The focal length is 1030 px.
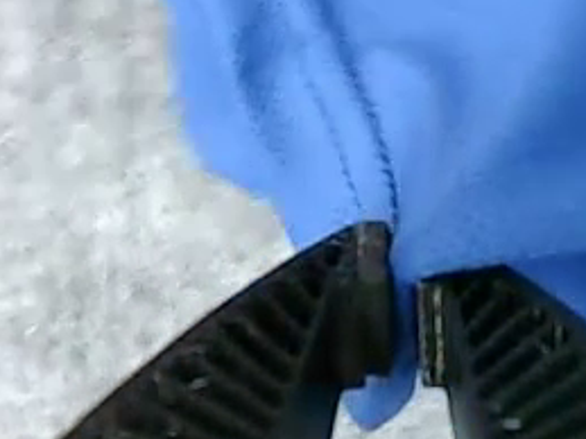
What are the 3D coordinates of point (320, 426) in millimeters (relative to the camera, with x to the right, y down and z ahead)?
(3, 21, 110)

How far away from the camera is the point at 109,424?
0.097 m

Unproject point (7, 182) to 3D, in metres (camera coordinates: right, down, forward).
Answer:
(-0.049, -0.007, 0.191)

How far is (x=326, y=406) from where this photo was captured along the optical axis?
4.43 inches

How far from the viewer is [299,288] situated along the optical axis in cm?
11.6

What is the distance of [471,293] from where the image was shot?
0.117 metres

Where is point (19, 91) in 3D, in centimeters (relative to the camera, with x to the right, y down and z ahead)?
(-4.7, -2.3, 18.6)

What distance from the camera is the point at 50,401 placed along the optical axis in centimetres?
19.9

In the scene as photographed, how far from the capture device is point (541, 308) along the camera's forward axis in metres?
0.109

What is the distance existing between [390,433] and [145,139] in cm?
6.6

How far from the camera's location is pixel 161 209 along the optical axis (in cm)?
18.5

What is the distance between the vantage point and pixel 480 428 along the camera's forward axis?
95 mm

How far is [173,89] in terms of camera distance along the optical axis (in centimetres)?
17.8

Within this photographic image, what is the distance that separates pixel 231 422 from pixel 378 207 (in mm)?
49
